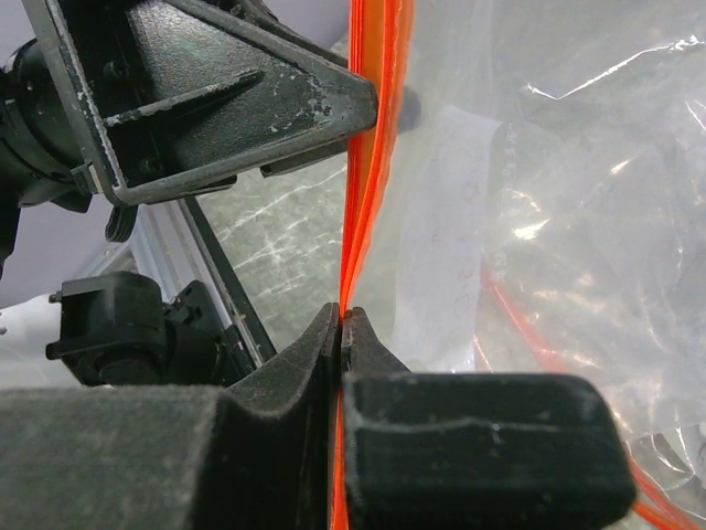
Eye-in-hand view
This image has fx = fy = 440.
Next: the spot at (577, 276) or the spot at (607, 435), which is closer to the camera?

The spot at (607, 435)

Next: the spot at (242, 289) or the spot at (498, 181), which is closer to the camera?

The spot at (498, 181)

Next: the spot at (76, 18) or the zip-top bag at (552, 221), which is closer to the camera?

The spot at (76, 18)

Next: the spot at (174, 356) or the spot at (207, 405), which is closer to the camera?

The spot at (207, 405)

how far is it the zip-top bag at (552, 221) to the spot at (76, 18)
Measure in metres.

0.306 m

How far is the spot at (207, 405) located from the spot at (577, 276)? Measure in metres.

0.321 m

